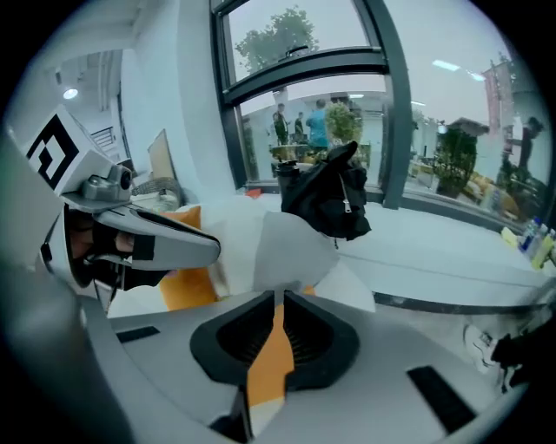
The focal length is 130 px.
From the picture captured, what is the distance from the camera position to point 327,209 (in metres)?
0.335

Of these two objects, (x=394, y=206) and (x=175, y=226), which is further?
(x=394, y=206)

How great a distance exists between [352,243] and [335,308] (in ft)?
1.370

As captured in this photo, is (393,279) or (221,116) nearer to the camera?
(393,279)

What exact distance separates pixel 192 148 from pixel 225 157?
22.8 cm

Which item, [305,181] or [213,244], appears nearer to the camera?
[213,244]

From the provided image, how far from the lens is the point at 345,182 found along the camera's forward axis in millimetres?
360

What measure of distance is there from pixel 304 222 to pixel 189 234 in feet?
1.009

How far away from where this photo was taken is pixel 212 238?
0.130 metres

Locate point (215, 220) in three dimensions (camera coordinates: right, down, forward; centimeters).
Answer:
(-22.3, -1.8, 44.2)

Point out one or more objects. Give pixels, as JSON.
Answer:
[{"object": "thin slit", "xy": [279, 298]}]

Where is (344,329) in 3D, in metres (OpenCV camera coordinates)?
(0.031, 0.048, 0.047)

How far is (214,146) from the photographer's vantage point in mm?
672

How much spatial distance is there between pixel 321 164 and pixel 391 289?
23.32 inches

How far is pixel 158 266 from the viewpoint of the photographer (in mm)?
76

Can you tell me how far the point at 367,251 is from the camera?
1.352 ft

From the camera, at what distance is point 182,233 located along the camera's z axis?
0.305 feet

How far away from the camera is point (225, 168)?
78.6cm
